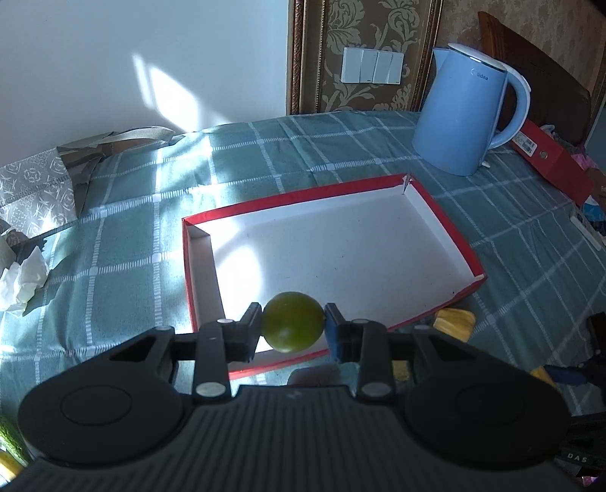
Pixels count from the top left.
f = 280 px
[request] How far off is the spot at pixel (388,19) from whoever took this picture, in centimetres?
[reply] approx. 47.7 cm
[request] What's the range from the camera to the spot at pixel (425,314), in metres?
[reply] approx. 0.252 m
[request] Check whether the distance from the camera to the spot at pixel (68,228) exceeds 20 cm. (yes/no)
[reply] yes
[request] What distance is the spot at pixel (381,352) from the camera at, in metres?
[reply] approx. 0.076 m
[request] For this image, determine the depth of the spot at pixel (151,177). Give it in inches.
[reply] approx. 15.9 in
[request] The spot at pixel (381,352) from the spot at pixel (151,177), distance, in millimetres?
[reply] approx. 433 mm
